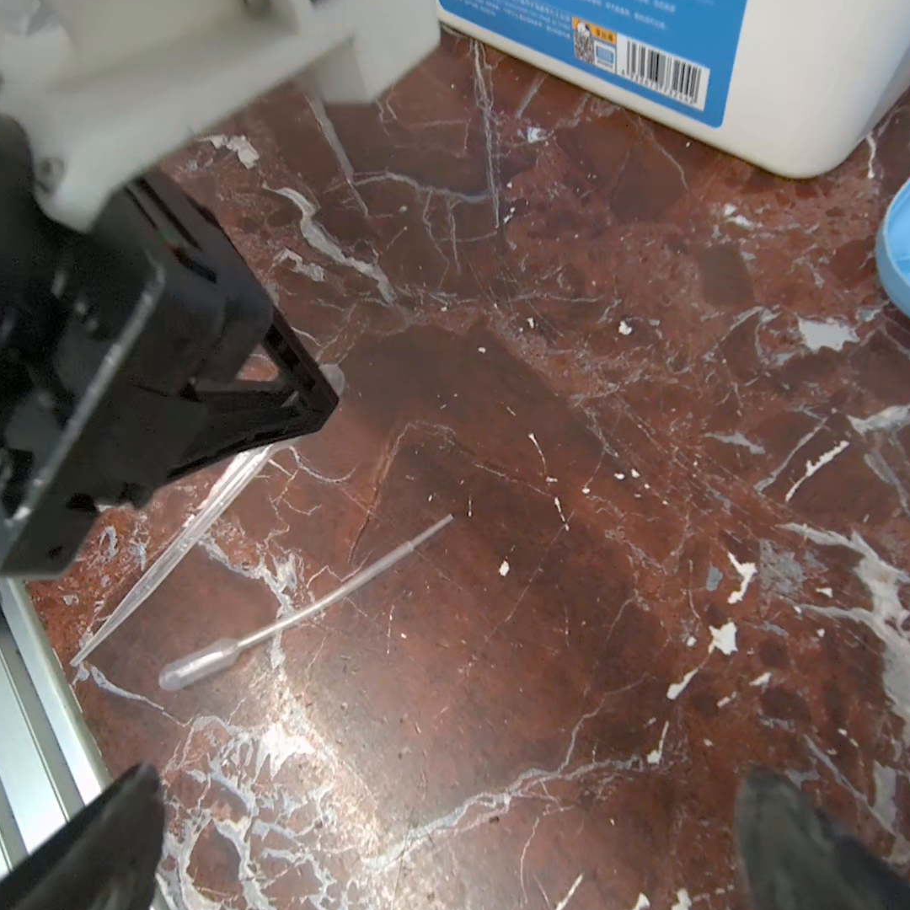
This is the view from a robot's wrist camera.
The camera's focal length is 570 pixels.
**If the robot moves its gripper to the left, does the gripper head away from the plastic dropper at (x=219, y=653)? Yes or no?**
No

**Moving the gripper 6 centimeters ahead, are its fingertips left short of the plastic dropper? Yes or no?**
Yes

